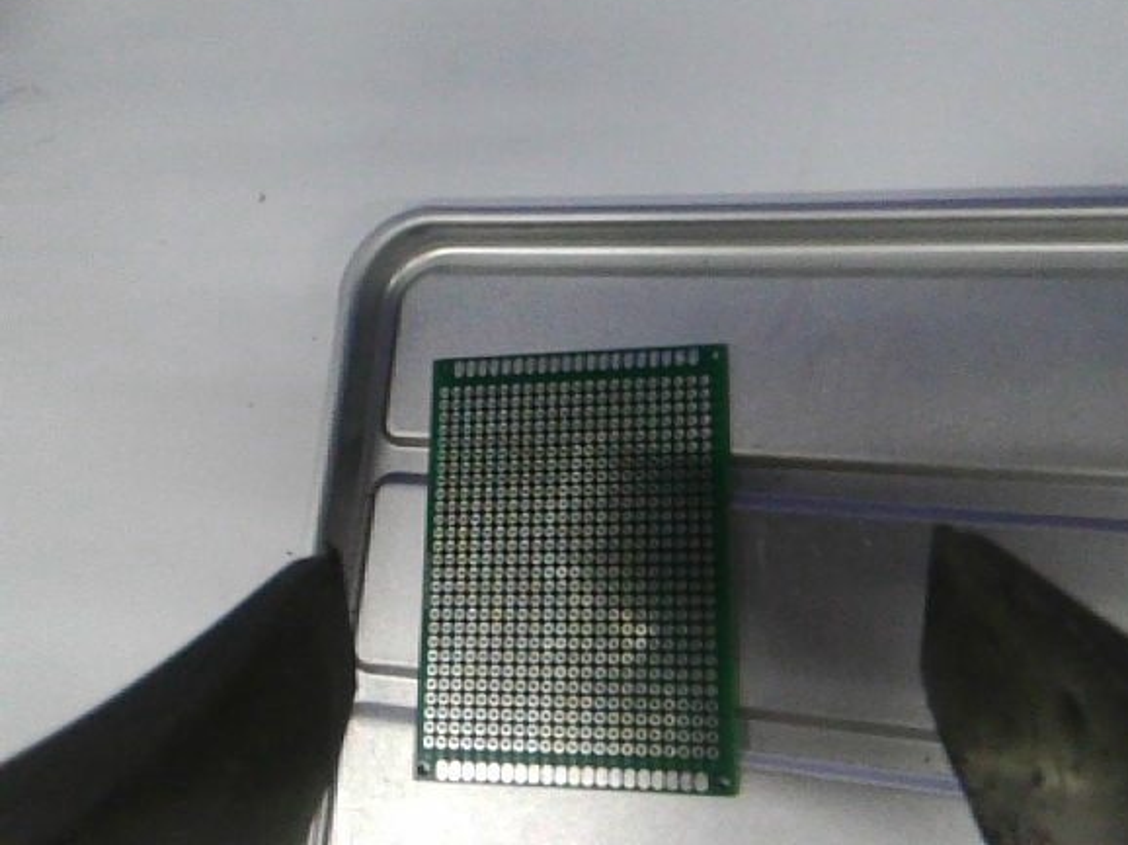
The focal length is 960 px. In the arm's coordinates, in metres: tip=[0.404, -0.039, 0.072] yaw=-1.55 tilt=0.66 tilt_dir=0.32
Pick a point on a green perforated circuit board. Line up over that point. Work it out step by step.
Green perforated circuit board: at (578, 668)
Where the gripper would land: (718, 616)
Offset right in the picture ~ -0.026 m
Offset up in the picture ~ -0.009 m
Picture right, in the arm's axes = (cos(yaw), sin(yaw)) = (cos(-1.55), sin(-1.55)) = (0.021, -1.000)
Picture up, in the arm's axes = (-sin(yaw), cos(yaw)) = (1.000, 0.021)
Move = offset right * picture right + offset up * picture up = -0.026 * (0.021, -1.000) + (-0.009) * (1.000, 0.021) = (-0.010, 0.026) m
Goal = tip + move = (0.404, -0.039) + (-0.010, 0.026) = (0.394, -0.013) m
Length of the move = sqrt((-0.010)**2 + 0.026**2) = 0.028 m
Already lined up (within 0.02 m)? 0.028 >= 0.02, so no
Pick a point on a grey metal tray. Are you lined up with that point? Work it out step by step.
Grey metal tray: at (1021, 371)
Where the gripper would land: (718, 616)
Offset right in the picture ~ 0.057 m
Offset up in the picture ~ 0.042 m
Picture right, in the arm's axes = (cos(yaw), sin(yaw)) = (cos(-1.55), sin(-1.55)) = (0.021, -1.000)
Picture up, in the arm's axes = (-sin(yaw), cos(yaw)) = (1.000, 0.021)
Move = offset right * picture right + offset up * picture up = 0.057 * (0.021, -1.000) + 0.042 * (1.000, 0.021) = (0.043, -0.056) m
Goal = tip + move = (0.404, -0.039) + (0.043, -0.056) = (0.447, -0.095) m
Length of the move = sqrt(0.043**2 + (-0.056)**2) = 0.071 m
Lined up (within 0.02 m)? 0.071 >= 0.02, so no
